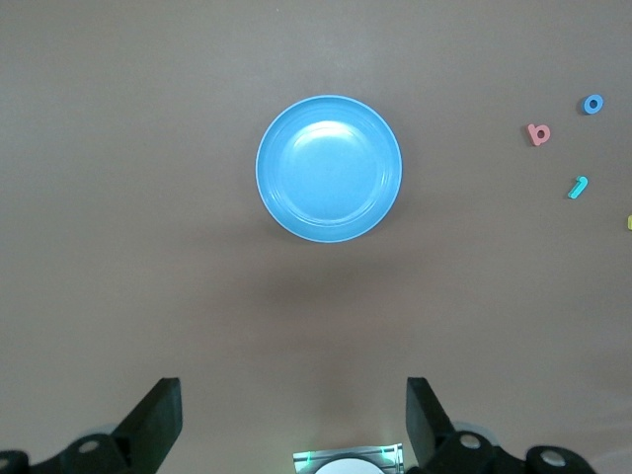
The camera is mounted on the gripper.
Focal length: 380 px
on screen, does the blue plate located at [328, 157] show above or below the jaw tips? above
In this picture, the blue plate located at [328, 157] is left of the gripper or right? right
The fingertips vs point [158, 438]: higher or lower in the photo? higher
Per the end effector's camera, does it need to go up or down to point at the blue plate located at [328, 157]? up
